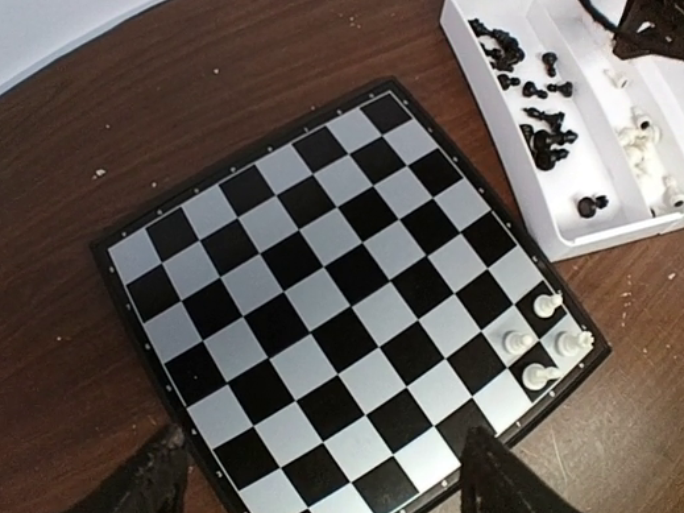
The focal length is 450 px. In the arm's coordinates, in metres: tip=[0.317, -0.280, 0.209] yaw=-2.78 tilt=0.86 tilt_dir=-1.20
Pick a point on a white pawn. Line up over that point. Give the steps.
White pawn: at (538, 376)
Going straight down, the gripper lands at: (326, 429)
Error right in the picture ≈ 0.138 m
Error up in the picture ≈ 0.026 m
Picture right, in the arm's axes = (cos(yaw), sin(yaw)) = (cos(-2.78), sin(-2.78)) = (-0.935, -0.354)
Picture up, in the arm's axes = (-sin(yaw), cos(yaw)) = (0.354, -0.935)
Move = error right × picture right + error up × picture up = 0.138 × (-0.935, -0.354) + 0.026 × (0.354, -0.935) = (-0.120, -0.073) m
New position = tip + move = (0.317, -0.280) + (-0.120, -0.073) = (0.197, -0.353) m
Distance to move = √((-0.120)² + (-0.073)²) = 0.140 m
Lined up before moving (within 0.02 m)? 0.140 ≥ 0.02, so no
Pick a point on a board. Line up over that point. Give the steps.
Board: at (322, 297)
Going straight down, the gripper lands at: (326, 429)
Error right in the picture ≈ -0.004 m
Error up in the picture ≈ 0.086 m
Picture right, in the arm's axes = (cos(yaw), sin(yaw)) = (cos(-2.78), sin(-2.78)) = (-0.935, -0.354)
Picture up, in the arm's axes = (-sin(yaw), cos(yaw)) = (0.354, -0.935)
Move = error right × picture right + error up × picture up = -0.004 × (-0.935, -0.354) + 0.086 × (0.354, -0.935) = (0.034, -0.079) m
New position = tip + move = (0.317, -0.280) + (0.034, -0.079) = (0.351, -0.359) m
Distance to move = √(0.034² + (-0.079)²) = 0.086 m
Lined up before moving (within 0.02 m)? 0.086 ≥ 0.02, so no
